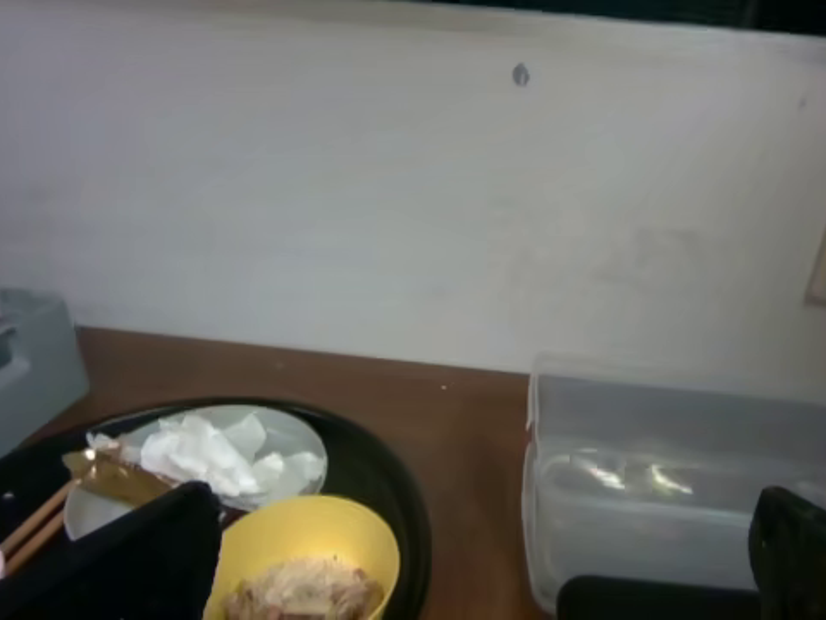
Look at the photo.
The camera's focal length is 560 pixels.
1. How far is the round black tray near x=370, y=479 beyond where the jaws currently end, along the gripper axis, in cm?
30.5
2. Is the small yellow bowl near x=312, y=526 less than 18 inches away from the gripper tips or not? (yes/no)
yes
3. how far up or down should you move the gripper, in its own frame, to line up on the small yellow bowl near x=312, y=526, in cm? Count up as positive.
-22.5
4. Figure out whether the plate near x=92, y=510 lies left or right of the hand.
left
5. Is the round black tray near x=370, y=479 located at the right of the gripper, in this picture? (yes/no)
no
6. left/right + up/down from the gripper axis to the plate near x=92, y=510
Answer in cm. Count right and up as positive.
-29.4, -23.7
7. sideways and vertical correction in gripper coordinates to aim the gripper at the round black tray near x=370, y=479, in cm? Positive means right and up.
-9.8, -26.1
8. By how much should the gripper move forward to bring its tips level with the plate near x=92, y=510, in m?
0.241
